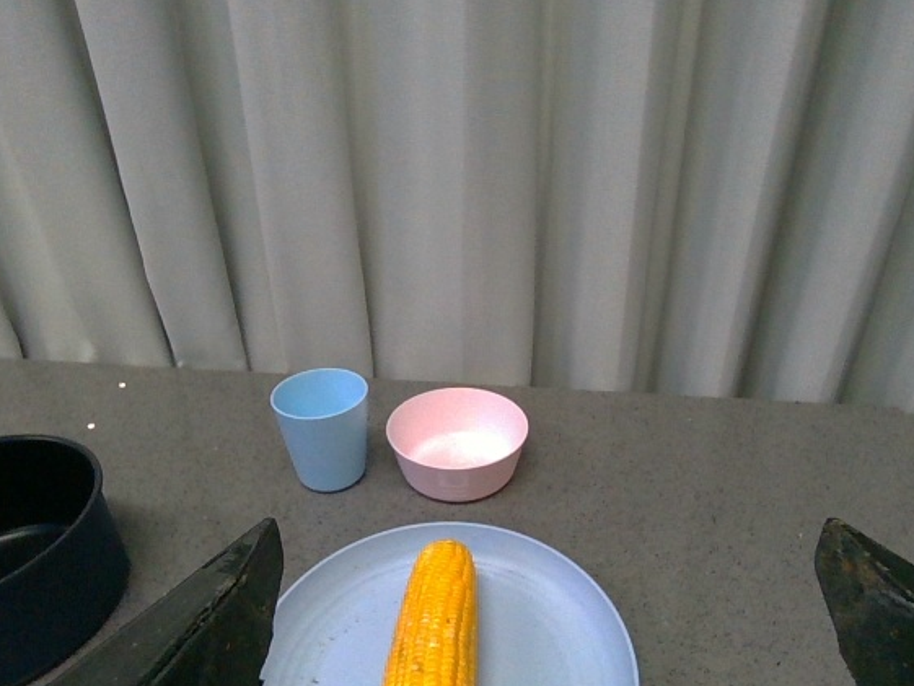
Horizontally, the pale blue plate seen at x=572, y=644 is offset from the gripper to the right.
Horizontally, the yellow-orange corn cob is offset from the gripper to the left.
Going by the hand-eye camera, the hand must shift toward the pale blue plate down.
The depth of the yellow-orange corn cob is 13.6 inches.
The axial distance from the jaws to the pale blue plate is 7.7 inches.
